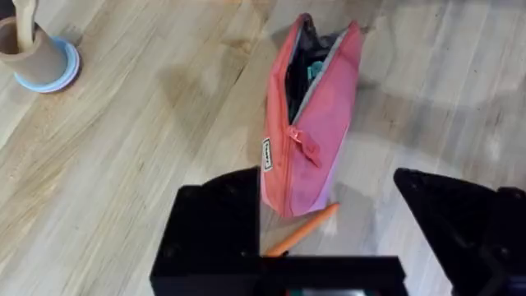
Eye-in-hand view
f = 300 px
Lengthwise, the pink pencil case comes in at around 221 mm.
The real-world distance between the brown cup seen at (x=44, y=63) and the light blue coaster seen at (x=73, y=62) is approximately 38 mm.
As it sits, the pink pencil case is 93 mm tall.
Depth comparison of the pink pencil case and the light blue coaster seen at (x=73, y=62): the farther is the light blue coaster.
